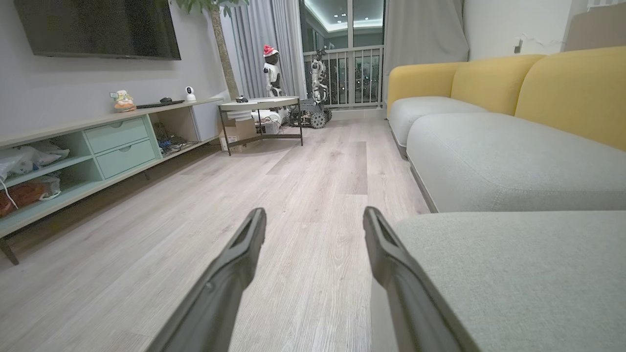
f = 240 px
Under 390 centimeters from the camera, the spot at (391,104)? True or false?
True.
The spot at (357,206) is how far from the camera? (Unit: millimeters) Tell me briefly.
The spot at (357,206) has a depth from the camera of 1257 millimeters.
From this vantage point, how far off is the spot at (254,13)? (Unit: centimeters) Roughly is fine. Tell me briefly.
Relative to the camera, the spot at (254,13) sits at a depth of 338 centimeters.
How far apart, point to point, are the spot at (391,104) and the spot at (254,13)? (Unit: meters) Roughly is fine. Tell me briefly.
The spot at (391,104) and the spot at (254,13) are 2.30 meters apart.
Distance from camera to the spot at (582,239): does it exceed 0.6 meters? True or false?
False.
